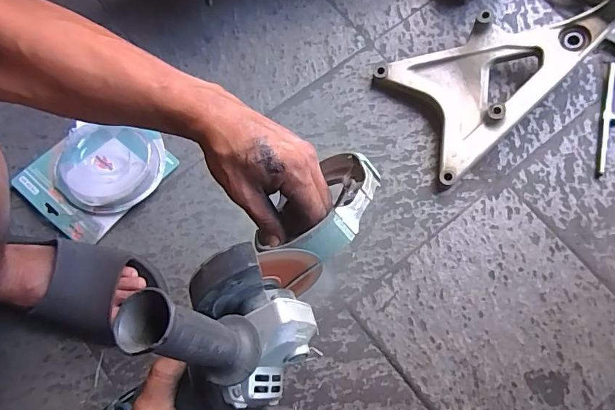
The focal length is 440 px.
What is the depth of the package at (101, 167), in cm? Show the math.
Endpoints: (52, 227), (159, 133)
Actual span ≈ 20.3 cm
Span in pixels = √((159 − 52)² + (227 − 133)²) = 142 px
Distance from the camera = focal length × actual span ÷ span in pixels = 440 × 20.3 ÷ 142 = 62.9 cm
